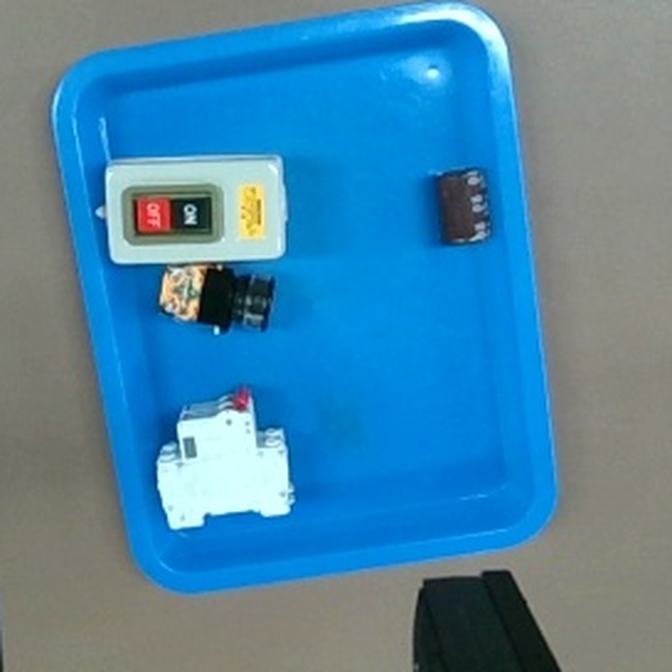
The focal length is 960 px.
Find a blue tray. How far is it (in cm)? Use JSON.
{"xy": [400, 360], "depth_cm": 60.0}
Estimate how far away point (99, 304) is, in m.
0.564
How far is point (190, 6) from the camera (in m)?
0.567
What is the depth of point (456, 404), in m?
0.605
